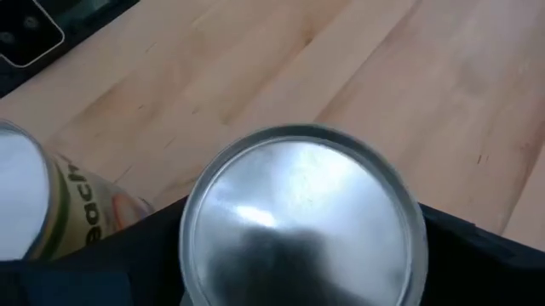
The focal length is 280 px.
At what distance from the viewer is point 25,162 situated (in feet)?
0.277

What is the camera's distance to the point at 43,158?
0.280 feet

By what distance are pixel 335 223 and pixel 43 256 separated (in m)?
0.083

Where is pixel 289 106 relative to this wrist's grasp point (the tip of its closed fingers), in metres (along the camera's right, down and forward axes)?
(0.004, -0.054, 0.098)

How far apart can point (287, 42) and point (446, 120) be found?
138 mm

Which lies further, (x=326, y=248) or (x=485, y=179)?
(x=485, y=179)

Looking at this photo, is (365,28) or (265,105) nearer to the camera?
(265,105)

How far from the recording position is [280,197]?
3.19 inches

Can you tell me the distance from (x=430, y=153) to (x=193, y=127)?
6.60 inches

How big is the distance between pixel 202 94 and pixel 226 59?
0.125ft

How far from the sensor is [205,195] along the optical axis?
0.080m

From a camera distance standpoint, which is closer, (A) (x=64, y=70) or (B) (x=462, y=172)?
(B) (x=462, y=172)

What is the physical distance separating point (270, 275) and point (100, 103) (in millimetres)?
194

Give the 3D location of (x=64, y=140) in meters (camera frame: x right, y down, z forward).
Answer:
(-0.144, -0.010, 0.193)

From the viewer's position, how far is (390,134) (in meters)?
0.199

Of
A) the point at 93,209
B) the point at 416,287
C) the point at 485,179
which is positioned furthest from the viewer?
the point at 485,179

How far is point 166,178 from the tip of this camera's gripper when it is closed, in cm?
10.9

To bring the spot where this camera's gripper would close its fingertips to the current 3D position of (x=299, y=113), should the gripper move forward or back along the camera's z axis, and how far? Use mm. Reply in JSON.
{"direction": "forward", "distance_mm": 96}

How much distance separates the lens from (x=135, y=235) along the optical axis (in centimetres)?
6.9

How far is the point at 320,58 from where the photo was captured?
0.226 m

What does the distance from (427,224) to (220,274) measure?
0.206 feet

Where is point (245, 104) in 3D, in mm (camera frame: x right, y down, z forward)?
(-19, -37, 207)

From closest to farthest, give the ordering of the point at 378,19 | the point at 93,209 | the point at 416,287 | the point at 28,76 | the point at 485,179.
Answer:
the point at 416,287
the point at 93,209
the point at 485,179
the point at 28,76
the point at 378,19

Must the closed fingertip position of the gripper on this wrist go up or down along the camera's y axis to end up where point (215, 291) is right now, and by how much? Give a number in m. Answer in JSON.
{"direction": "down", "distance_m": 0.018}

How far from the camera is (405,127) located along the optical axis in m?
0.202

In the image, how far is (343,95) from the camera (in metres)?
0.212

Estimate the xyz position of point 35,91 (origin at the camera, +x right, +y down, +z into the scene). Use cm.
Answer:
(-17.7, -4.8, 20.8)
